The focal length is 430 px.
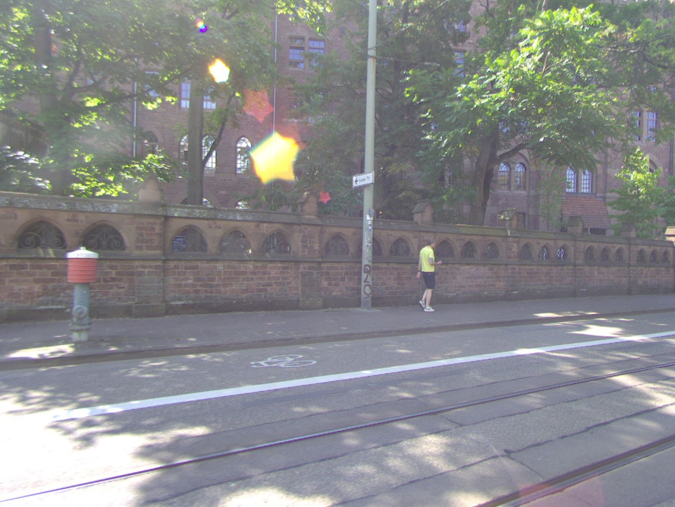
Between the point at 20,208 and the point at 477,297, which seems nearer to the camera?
the point at 20,208

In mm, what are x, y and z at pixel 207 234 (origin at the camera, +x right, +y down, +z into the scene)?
(-2794, -401, 9655)

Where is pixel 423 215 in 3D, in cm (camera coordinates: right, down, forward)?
(245, -104, 1217)

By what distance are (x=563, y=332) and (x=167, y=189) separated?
25462 mm

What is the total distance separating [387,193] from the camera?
20.5m

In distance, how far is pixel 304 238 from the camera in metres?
10.6

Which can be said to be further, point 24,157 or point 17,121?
point 17,121

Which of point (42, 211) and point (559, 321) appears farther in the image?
point (559, 321)

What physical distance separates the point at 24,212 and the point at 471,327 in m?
8.67

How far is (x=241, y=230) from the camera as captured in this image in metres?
10.1

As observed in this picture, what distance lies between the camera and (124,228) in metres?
8.94

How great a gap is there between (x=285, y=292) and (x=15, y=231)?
5185 mm

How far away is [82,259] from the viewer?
22.3ft

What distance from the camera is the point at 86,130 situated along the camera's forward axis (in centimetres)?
1027

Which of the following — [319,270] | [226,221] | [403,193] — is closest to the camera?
[226,221]

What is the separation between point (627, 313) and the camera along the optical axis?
11.5 metres

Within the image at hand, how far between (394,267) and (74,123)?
27.4ft

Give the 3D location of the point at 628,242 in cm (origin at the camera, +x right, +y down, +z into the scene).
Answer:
(1176, -44, 1679)

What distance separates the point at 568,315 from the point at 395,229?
16.7ft

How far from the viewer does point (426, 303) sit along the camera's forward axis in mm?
11115

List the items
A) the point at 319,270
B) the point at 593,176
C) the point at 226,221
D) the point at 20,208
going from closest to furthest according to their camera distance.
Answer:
the point at 20,208 < the point at 226,221 < the point at 319,270 < the point at 593,176

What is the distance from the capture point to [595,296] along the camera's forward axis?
14.3m

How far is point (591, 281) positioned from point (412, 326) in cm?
1065
